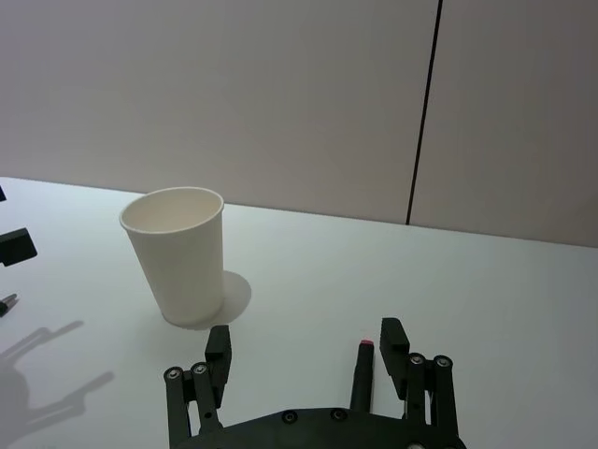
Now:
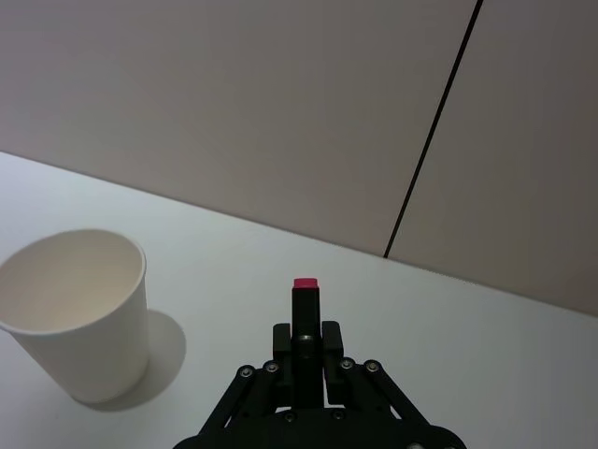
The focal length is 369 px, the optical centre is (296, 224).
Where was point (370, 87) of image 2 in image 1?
[371, 79]
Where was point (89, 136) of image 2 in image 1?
[157, 159]
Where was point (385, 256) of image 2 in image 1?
[407, 224]
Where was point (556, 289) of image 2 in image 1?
[559, 228]
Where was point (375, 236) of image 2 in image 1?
[394, 206]
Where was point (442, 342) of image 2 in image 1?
[463, 275]
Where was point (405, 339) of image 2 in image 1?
[431, 275]
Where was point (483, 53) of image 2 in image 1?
[449, 39]
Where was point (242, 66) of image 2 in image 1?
[274, 82]
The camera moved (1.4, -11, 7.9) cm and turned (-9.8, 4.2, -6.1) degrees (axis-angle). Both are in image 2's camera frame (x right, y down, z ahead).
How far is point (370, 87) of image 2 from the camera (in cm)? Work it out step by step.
Match in image 1: (371, 79)
Lens distortion: small
With the camera's turn undone = (371, 79) rotated by (9.8, -4.2, 6.1) degrees = (368, 11)
Disparity in y = 11 − 87 = -76 px
Pixels from centre = 11 − 224 = -213 px
Depth = (focal length × move down − pixels from centre × move ahead) ÷ disparity = (369 × (-11) − (-213) × 7.9) ÷ (-76) = (-4059 − (-1682.7)) ÷ (-76) = -2376.3 ÷ (-76) = 31.3 cm
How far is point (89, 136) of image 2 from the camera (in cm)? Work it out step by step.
Match in image 1: (157, 159)
Lens distortion: small
With the camera's turn undone = (157, 159) rotated by (9.8, -4.2, 6.1) degrees = (129, 71)
Disparity in y = 71 − 136 = -65 px
Pixels from centre = 71 − 224 = -153 px
Depth = (focal length × move down − pixels from centre × move ahead) ÷ disparity = (369 × (-11) − (-153) × 7.9) ÷ (-65) = (-4059 − (-1208.7)) ÷ (-65) = -2850.3 ÷ (-65) = 43.9 cm
